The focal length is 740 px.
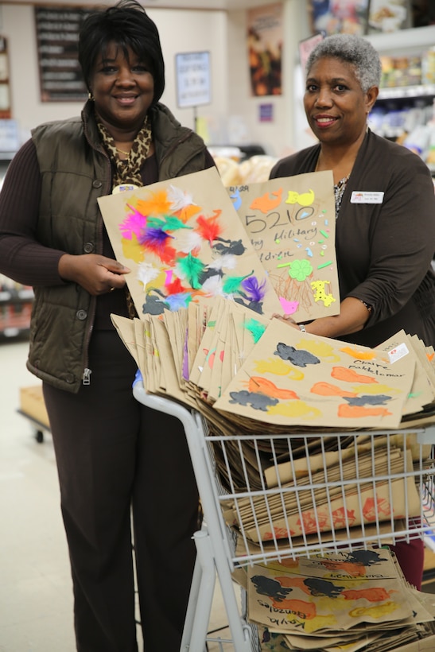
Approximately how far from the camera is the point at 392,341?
1.57m

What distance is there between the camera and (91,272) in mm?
1809

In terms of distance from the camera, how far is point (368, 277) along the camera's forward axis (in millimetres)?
1895

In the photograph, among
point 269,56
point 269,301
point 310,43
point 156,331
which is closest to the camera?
point 156,331

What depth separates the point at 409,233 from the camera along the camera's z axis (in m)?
1.89

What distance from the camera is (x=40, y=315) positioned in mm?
2018

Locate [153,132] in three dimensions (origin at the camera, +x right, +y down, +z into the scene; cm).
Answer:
(-18, -53, 204)

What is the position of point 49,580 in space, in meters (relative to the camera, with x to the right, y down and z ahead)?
(-0.68, 1.04, 3.02)

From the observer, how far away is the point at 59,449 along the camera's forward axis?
6.82ft

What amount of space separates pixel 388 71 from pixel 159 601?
4.71 m

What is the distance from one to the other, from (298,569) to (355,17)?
540 centimetres

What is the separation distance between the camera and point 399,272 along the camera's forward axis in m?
1.87

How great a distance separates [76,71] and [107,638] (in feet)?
26.9

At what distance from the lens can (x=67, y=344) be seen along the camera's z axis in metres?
1.94

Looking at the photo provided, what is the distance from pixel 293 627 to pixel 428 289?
1015 millimetres

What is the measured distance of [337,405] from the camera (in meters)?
1.31

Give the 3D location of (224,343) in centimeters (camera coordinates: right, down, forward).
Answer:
(1, 4, 146)

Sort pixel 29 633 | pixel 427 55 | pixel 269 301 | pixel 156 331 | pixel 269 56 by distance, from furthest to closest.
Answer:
pixel 269 56 → pixel 427 55 → pixel 29 633 → pixel 269 301 → pixel 156 331

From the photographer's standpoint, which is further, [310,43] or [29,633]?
[310,43]

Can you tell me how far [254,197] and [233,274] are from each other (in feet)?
0.89

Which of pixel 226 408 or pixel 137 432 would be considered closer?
pixel 226 408

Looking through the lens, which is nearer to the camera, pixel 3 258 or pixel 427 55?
pixel 3 258

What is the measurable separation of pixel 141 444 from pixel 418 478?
2.81 ft
